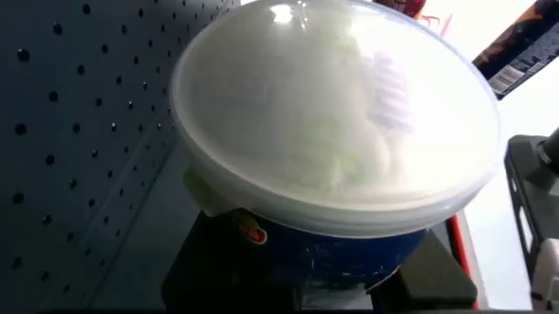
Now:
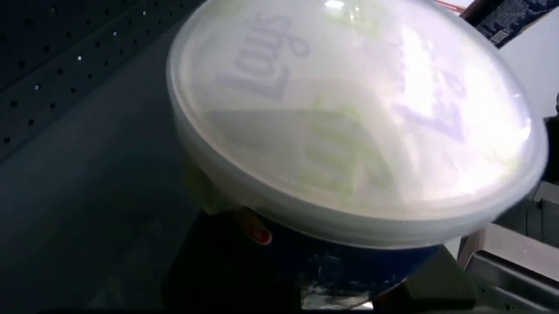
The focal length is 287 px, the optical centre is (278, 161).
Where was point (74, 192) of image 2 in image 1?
out of view
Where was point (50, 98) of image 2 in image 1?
[106, 269]
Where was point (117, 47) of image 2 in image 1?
[154, 173]
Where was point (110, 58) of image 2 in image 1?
[151, 188]
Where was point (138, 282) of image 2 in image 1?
out of view
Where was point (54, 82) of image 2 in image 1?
[108, 247]
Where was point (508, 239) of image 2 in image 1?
out of view
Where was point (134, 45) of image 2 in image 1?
[168, 163]
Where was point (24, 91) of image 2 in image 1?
[82, 277]
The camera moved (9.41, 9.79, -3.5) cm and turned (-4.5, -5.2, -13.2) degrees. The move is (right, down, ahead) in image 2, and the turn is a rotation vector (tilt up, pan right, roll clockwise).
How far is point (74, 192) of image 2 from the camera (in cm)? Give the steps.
Match in image 1: out of view, so can't triangulate
Estimated depth ≈ 24.3 cm
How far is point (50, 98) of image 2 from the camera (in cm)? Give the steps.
Match in image 1: (106, 269)
Lens distortion: small
Corrected for the turn = (106, 269) rotated by (4.5, 5.2, 13.2) degrees = (127, 204)
Parallax in y = 204 - 98 = 106 px
Pixels from centre = 204 - 161 = 43 px
Depth = (focal length · move down - pixels from centre · move ahead) / parallax = (287 · 9.79 - 43 · (-3.5)) / 106 = (2809.73 - (-150.5)) / 106 = 2960.23 / 106 = 27.9 cm
